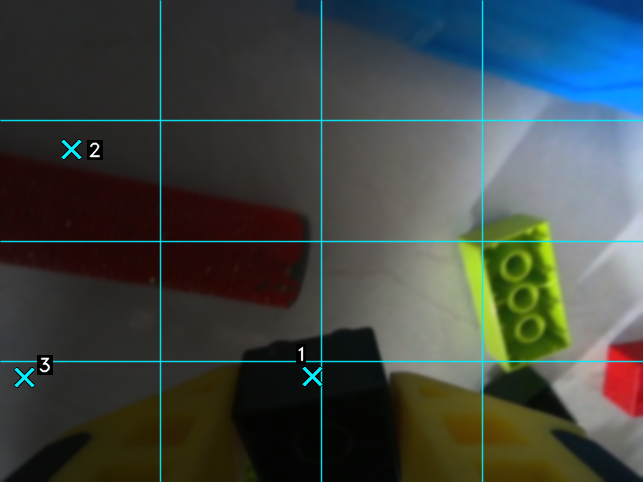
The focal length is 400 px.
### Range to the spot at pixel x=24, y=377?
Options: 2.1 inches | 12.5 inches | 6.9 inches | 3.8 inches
6.9 inches

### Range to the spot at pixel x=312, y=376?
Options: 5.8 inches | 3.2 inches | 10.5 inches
3.2 inches

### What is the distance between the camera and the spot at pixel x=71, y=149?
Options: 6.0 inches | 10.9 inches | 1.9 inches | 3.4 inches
6.0 inches

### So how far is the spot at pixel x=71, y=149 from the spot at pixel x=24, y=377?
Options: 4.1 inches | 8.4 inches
4.1 inches

